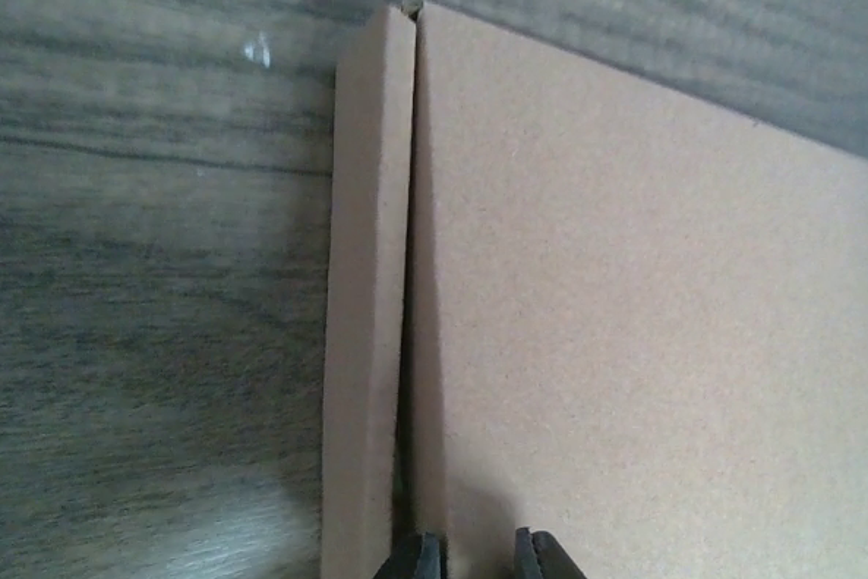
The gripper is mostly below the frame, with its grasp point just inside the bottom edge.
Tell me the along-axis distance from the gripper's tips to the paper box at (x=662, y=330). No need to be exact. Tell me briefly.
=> I'd say 2 inches.
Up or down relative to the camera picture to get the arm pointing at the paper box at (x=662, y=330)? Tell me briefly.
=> Head up to aim at the paper box at (x=662, y=330).
